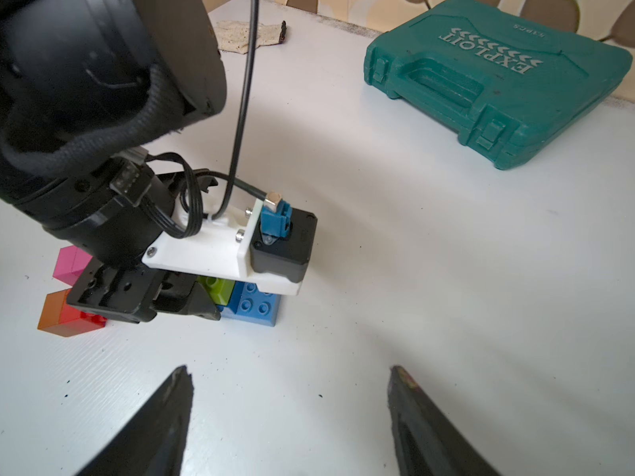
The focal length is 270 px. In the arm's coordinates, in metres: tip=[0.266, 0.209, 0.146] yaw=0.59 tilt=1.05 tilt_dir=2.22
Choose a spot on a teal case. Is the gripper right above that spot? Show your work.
Teal case: at (495, 78)
Spot straight below the gripper: (307, 407)
Error right in the picture: about 0.223 m
Error up in the picture: about 0.292 m
Picture right, in the arm's axes = (cos(yaw), sin(yaw)) = (cos(0.59), sin(0.59)) = (0.831, 0.556)
Picture up, in the arm's axes = (-sin(yaw), cos(yaw)) = (-0.556, 0.831)
Move = error right * picture right + error up * picture up = 0.223 * (0.831, 0.556) + 0.292 * (-0.556, 0.831) = (0.023, 0.367) m
Target = tip + move = (0.266, 0.209) + (0.023, 0.367) = (0.289, 0.576) m
Distance to move = sqrt(0.023^2 + 0.367^2) = 0.368 m
Lined up (within 0.02 m)? 0.368 >= 0.02, so no
